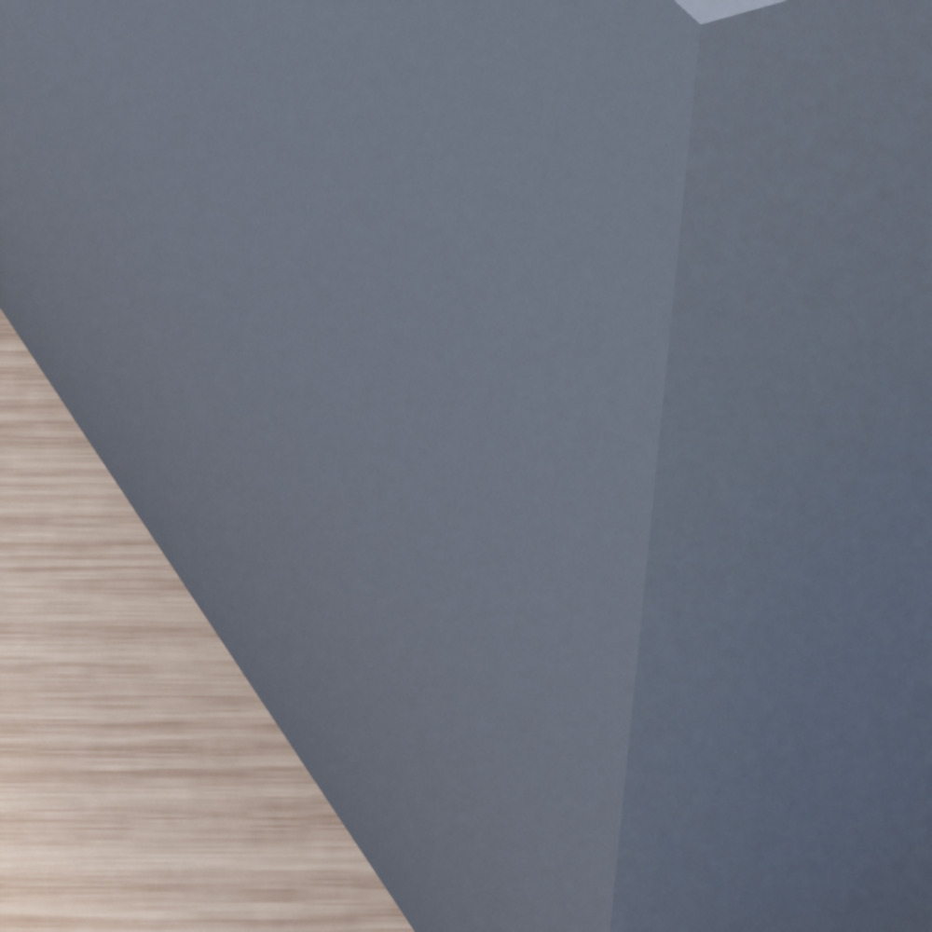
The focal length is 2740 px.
Q: How far away does point column 24, row 295 sit from the point where this was shot? [millimeters] Number only.
A: 588
Q: How far into the scene is point column 83, row 110, counting from the camera? [millimeters] Number only.
A: 510
Q: Answer this for the image: point column 320, row 395 closer to the camera than point column 911, row 401? Write 1 for yes and 0 for no.
A: 0
Q: Which has the larger distance to the camera, point column 468, row 845 or point column 588, row 671?
A: point column 468, row 845
Q: What's the depth to point column 226, row 426? [millimeters] Number only.
A: 491
Q: Determine the distance from point column 24, row 295 to point column 83, row 110. [millimeters] Number only.
A: 87
